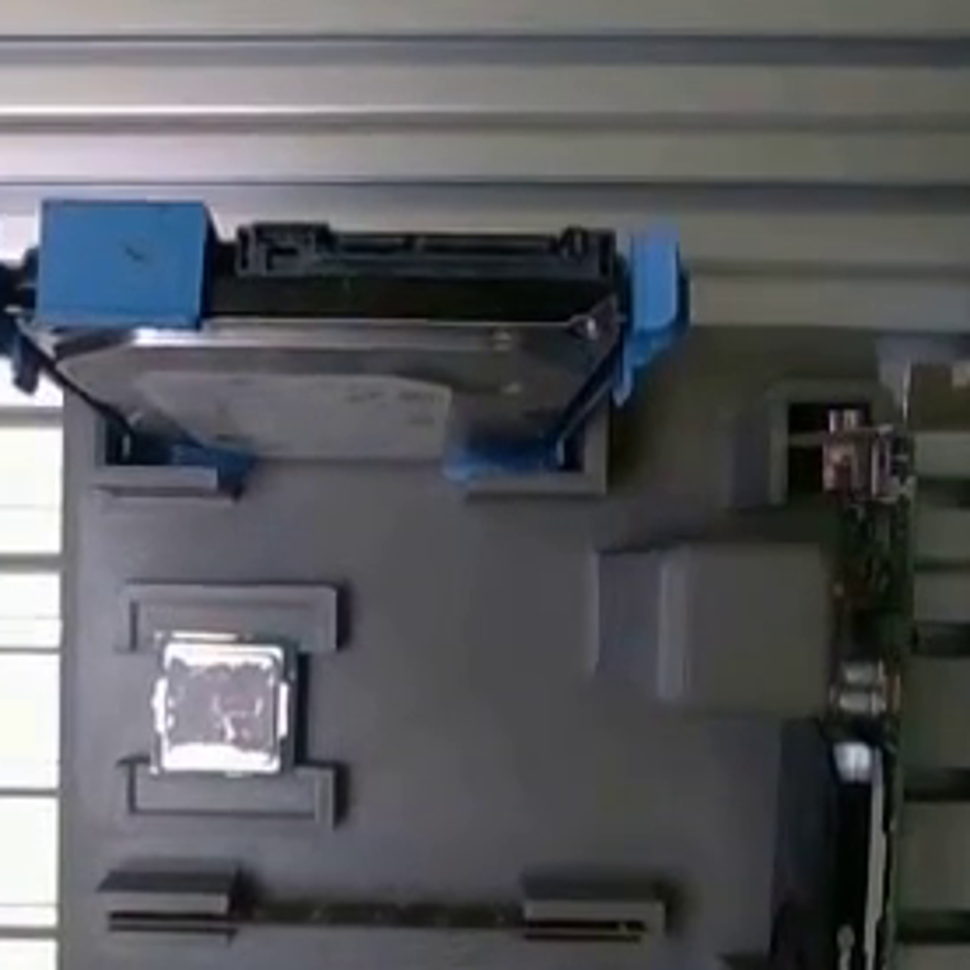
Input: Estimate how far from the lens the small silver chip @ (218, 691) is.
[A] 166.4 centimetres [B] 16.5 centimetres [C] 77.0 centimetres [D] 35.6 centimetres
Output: D
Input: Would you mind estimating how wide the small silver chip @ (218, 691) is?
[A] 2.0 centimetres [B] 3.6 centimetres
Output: B
